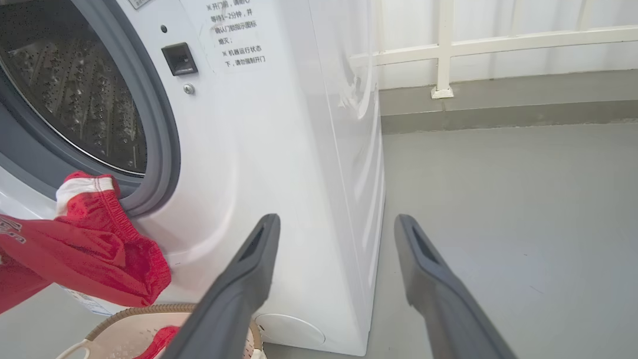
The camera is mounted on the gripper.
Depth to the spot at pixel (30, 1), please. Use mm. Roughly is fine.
396 millimetres
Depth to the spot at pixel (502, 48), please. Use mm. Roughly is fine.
784 millimetres
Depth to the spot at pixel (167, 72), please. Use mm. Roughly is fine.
218 millimetres
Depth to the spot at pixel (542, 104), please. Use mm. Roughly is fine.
761 millimetres
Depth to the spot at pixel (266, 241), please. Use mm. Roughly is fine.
85 millimetres
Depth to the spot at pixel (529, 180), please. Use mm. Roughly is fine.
644 millimetres
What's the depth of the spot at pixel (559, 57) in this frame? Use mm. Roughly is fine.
842 millimetres
